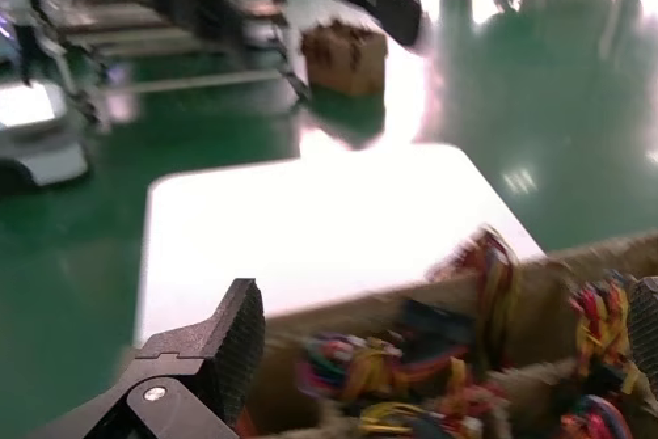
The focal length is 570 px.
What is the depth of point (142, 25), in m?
2.492
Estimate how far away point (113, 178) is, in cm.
215.4
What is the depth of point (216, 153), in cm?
233.5
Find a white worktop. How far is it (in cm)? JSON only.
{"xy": [306, 231], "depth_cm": 84.9}
